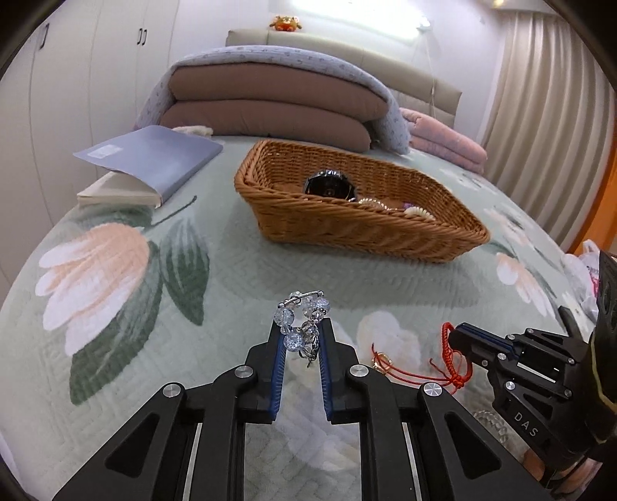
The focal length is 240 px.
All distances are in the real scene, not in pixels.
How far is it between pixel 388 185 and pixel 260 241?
23.1 centimetres

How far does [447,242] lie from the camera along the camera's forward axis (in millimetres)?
220

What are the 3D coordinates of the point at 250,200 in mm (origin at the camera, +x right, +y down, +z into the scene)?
(-42, -50, 180)

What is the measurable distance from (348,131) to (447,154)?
0.94m

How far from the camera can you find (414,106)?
1420mm

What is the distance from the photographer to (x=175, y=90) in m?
0.45

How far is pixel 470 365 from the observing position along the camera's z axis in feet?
0.44

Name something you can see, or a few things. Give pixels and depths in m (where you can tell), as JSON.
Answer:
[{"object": "pink folded quilt", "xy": [444, 143], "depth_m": 1.085}, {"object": "wicker basket", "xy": [359, 227]}, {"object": "pale green quilt", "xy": [239, 278], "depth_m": 0.193}, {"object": "blue-covered book", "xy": [154, 162], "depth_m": 0.277}, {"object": "crystal bead bracelet", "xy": [303, 320]}]

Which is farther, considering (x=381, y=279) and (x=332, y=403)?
(x=381, y=279)

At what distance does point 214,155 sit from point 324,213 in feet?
1.12

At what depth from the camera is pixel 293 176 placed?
327 mm

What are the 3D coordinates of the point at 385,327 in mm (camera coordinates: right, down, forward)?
(66, 52, 181)

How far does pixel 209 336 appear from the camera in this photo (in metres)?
0.15

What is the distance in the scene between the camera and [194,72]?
0.42 metres

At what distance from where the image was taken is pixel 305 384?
0.444ft

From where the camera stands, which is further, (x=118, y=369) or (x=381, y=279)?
(x=381, y=279)

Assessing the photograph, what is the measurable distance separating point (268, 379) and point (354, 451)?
8.7 centimetres

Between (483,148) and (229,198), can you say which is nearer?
(229,198)
